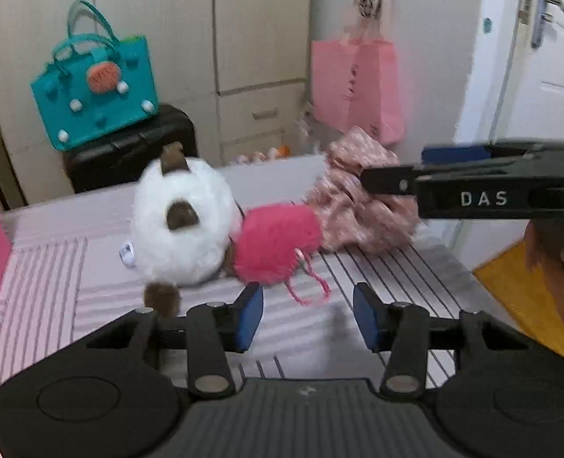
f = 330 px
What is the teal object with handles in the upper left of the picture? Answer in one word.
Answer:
Bag
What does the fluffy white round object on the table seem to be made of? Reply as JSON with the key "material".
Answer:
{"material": "yarn"}
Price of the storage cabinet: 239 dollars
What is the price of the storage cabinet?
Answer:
The storage cabinet costs 239 dollars.
Nearer to camera: the pink pom-pom at pixel column 276, row 246, or the point at column 493, row 176?
Answer:
the point at column 493, row 176
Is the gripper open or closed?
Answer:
It is open.
i need the depth for the striped table at pixel column 40, row 276
Answer:
206mm
Give the depth of the white plush toy at pixel column 184, row 224 relative to the camera.
Answer:
175mm
